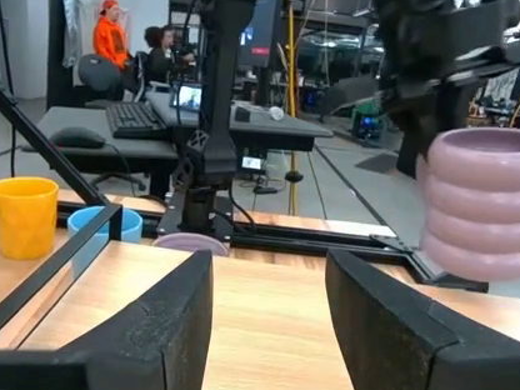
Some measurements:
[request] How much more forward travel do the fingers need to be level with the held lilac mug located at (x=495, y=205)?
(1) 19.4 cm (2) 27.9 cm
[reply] (1)
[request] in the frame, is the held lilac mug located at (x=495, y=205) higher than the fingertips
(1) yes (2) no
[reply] (1)
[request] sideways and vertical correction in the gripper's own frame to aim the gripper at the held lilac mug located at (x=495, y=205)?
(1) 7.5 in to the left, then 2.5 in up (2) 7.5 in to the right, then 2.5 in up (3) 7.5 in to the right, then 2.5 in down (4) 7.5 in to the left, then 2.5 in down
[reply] (3)
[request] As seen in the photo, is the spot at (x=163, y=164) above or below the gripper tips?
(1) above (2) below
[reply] (1)
